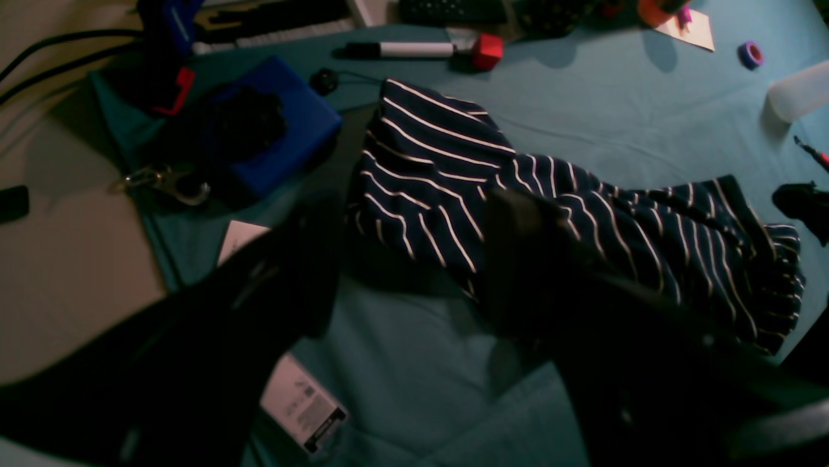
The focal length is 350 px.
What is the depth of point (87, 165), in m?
0.333
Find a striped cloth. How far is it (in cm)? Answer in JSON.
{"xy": [681, 235], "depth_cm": 42.9}
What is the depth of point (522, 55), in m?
0.485
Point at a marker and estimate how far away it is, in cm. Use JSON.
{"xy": [358, 49], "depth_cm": 41.6}
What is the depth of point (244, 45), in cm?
39.2
